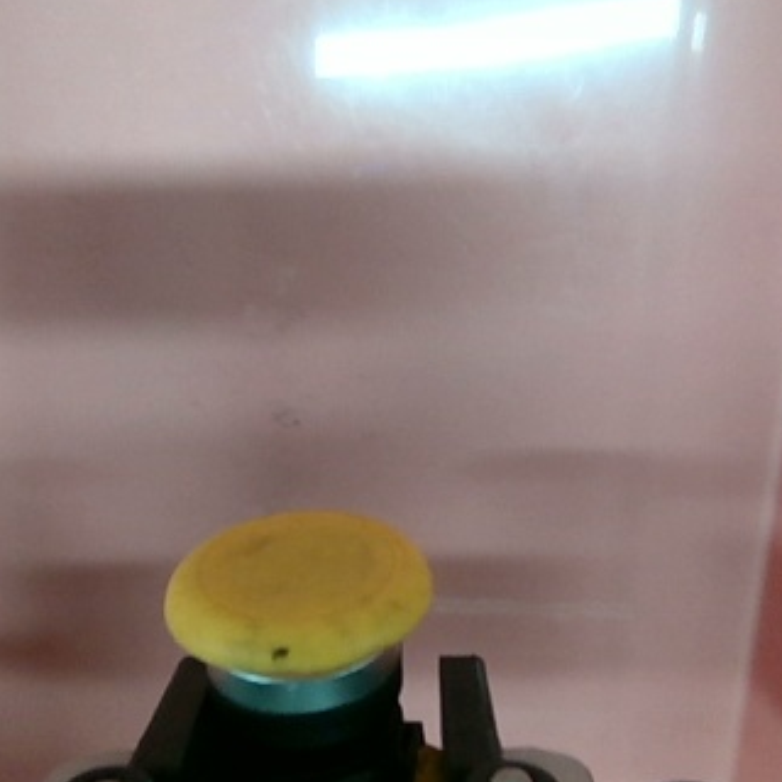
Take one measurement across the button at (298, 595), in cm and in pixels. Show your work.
Physical span: about 3.8 cm
Endpoints: (164, 611), (431, 580)
Span in the image = sqrt((431 - 164)^2 + (611 - 580)^2) = 269 px
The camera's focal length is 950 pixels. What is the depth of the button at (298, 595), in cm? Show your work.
Depth = focal length * physical span / span in the image = 950 * 3.8 / 269 = 13.4 cm
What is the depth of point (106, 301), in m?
0.198
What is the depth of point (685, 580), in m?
0.211
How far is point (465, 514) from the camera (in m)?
0.209
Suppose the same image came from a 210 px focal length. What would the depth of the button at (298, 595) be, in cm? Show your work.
Depth = focal length * physical span / span in the image = 210 * 3.8 / 269 = 3.0 cm
